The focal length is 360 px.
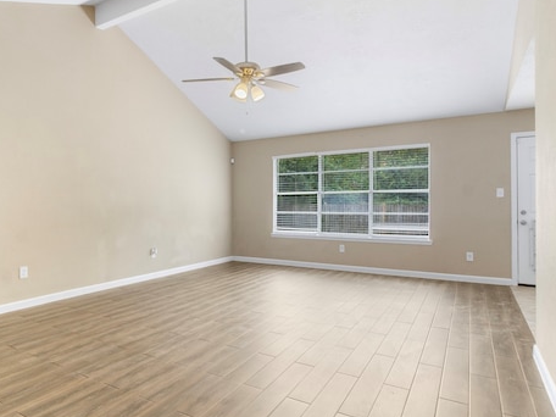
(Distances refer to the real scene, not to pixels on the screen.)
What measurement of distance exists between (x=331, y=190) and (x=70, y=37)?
473 centimetres

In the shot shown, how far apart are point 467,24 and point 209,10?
9.46ft

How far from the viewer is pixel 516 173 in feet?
17.9

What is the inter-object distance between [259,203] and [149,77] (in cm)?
315

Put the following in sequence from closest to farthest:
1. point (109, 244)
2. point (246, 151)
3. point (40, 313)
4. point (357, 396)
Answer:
point (357, 396), point (40, 313), point (109, 244), point (246, 151)

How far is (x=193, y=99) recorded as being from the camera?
6263 millimetres

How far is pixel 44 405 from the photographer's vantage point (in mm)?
2003

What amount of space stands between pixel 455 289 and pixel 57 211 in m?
5.24

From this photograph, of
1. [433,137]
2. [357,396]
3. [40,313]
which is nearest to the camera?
[357,396]

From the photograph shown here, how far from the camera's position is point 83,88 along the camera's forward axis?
177 inches

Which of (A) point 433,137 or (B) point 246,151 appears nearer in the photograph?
(A) point 433,137

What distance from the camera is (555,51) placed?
2.16 metres

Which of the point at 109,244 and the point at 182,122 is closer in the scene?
the point at 109,244

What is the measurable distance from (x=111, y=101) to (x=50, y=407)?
4.04 meters

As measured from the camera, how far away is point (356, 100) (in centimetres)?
562

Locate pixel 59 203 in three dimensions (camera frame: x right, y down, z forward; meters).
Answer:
(-2.67, -0.07, 4.21)

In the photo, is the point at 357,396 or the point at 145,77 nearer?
the point at 357,396

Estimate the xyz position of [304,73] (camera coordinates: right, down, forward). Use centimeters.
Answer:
(35, -189, 513)

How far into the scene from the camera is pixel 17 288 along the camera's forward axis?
3.80 metres

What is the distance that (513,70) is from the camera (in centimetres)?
424

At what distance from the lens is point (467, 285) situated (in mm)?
5428

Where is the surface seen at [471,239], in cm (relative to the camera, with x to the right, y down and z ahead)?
(283, 46, 568)

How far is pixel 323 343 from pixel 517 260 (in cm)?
380
